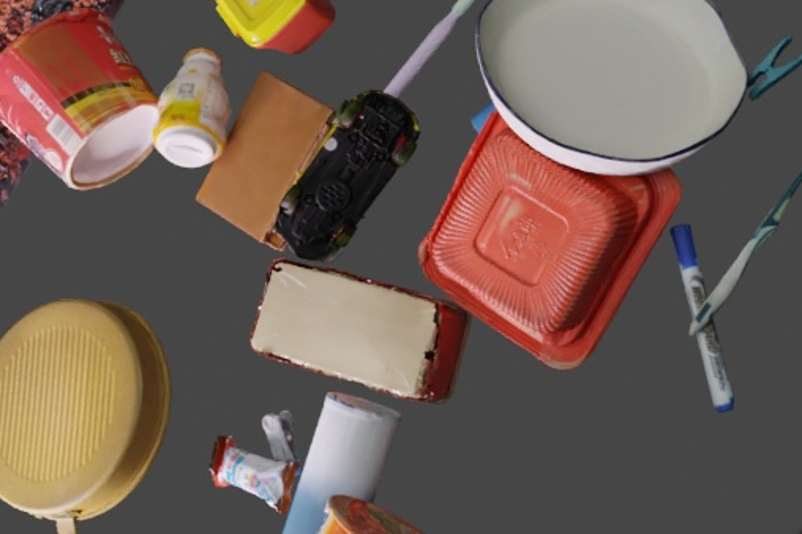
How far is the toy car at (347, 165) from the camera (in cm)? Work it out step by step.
Edge pixels: (398, 98), (287, 251)
True size ≈ 15.8 cm
Apparent size = √((398 - 287)² + (251 - 98)²) = 189 px
Focal length ≈ 1450 px
Depth = focal length · true size / apparent size = 1450 · 15.8 / 189 = 121.2 cm
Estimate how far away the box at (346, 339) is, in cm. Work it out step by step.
Edge pixels: (258, 303), (460, 360)
True size ≈ 17.0 cm
Apparent size = √((460 - 258)² + (360 - 303)²) = 210 px
Depth = focal length · true size / apparent size = 1450 · 17.0 / 210 = 117.4 cm
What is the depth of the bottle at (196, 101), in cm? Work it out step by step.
Edge pixels: (204, 48), (182, 168)
True size ≈ 10.7 cm
Apparent size = √((204 - 182)² + (168 - 48)²) = 122 px
Depth = focal length · true size / apparent size = 1450 · 10.7 / 122 = 127.2 cm
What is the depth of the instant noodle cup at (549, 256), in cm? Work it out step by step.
Edge pixels: (663, 169), (560, 369)
True size ≈ 17.1 cm
Apparent size = √((663 - 560)² + (369 - 169)²) = 225 px
Depth = focal length · true size / apparent size = 1450 · 17.1 / 225 = 110.2 cm
